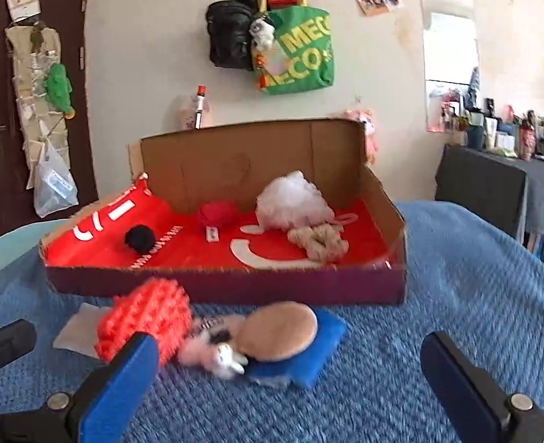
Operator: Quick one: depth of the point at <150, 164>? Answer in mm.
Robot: 501 mm
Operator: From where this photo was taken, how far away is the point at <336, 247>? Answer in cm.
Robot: 30.9 cm
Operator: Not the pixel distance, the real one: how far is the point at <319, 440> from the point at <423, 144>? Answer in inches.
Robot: 58.7 in
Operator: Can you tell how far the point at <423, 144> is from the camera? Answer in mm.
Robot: 1361 mm
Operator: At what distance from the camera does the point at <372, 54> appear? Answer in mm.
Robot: 1258 mm
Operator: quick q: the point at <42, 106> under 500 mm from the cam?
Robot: no
